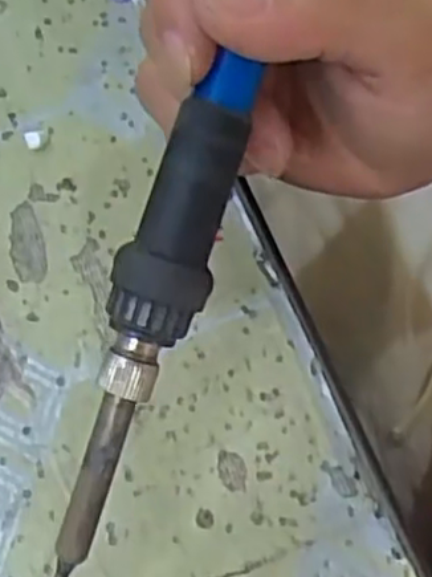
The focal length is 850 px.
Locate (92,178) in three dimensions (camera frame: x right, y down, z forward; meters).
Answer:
(-0.038, -0.034, 0.260)

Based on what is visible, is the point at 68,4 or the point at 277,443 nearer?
the point at 277,443

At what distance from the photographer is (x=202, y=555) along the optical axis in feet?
0.747

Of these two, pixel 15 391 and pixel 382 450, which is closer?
pixel 15 391

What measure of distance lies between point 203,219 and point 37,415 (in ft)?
0.285

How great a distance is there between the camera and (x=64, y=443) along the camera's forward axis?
0.774 ft

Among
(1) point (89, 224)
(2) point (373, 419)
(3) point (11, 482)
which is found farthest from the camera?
(2) point (373, 419)

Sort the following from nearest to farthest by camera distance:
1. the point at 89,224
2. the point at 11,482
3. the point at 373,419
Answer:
the point at 11,482 → the point at 89,224 → the point at 373,419

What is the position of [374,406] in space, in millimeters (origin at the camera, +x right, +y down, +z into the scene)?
(68, 51, 376)

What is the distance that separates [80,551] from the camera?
7.71 inches

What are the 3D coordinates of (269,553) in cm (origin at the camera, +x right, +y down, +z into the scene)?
(1.4, 7.0, 22.7)

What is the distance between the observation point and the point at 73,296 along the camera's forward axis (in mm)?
247

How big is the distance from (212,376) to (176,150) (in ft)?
0.258

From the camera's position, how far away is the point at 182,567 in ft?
0.743

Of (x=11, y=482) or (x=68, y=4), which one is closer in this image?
(x=11, y=482)

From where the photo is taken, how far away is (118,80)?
0.269 metres

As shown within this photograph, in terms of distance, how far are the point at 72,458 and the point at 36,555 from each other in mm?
27

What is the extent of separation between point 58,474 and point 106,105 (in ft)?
0.376

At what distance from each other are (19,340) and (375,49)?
0.127 metres

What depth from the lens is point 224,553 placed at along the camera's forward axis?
22.8 cm

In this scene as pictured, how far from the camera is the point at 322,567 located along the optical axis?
22.8cm

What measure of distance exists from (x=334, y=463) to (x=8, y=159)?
0.436 feet

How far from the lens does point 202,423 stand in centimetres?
23.9
